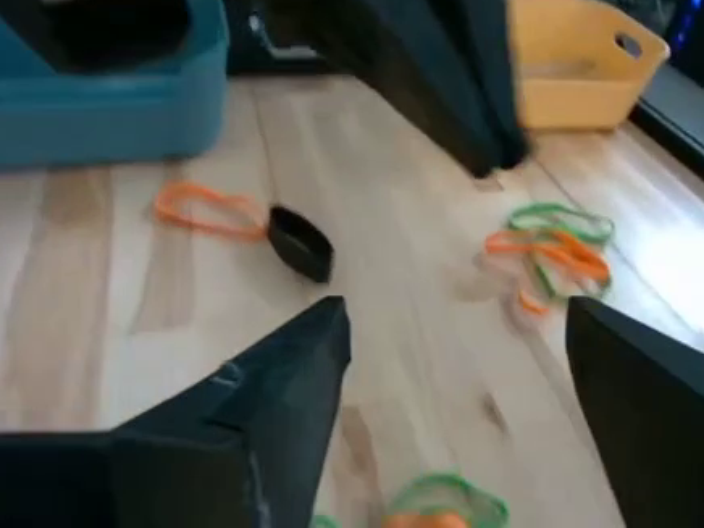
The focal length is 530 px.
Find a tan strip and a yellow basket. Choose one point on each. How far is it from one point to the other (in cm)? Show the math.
Tan strip: at (44, 393), depth ~ 22.9 cm
Yellow basket: at (590, 57), depth ~ 53.9 cm
Difference in the image plane ~ 42.3 cm
Depth difference = 53.9 - 22.9 = 31.0 cm
Straight-line distance = sqrt(difference in the image plane**2 + depth difference**2) = sqrt(42.3**2 + 31.0**2) = 52.4 cm
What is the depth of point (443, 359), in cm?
27.2
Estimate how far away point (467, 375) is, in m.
0.266
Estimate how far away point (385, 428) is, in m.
0.239
